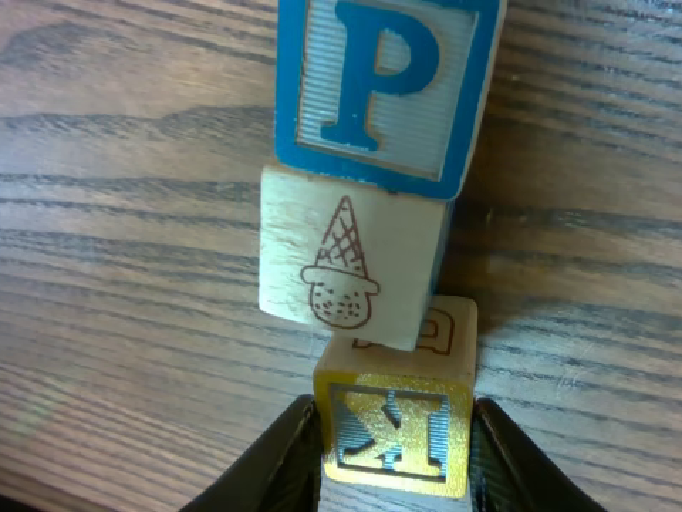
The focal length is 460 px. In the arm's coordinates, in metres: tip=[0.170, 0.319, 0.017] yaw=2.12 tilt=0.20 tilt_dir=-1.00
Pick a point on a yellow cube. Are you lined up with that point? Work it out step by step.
Yellow cube: pixel (391, 393)
Spot straight below the gripper: (394, 423)
Gap right in the picture ~ 0.000 m
Gap up in the picture ~ 0.012 m
Picture right, in the arm's axes = (cos(yaw), sin(yaw)) = (cos(2.12), sin(2.12)) = (-0.522, 0.853)
Picture up, in the arm's axes = (-sin(yaw), cos(yaw)) = (-0.853, -0.522)
Move = gap right * picture right + gap up * picture up = 0.000 * (-0.522, 0.853) + 0.012 * (-0.853, -0.522) = (-0.010, -0.006) m
Goal = tip + move = (0.170, 0.319) + (-0.010, -0.006) = (0.160, 0.313) m
Length of the move = sqrt((-0.010)**2 + (-0.006)**2) = 0.012 m
Lined up (within 0.02 m)? 0.012 < 0.02, so yes
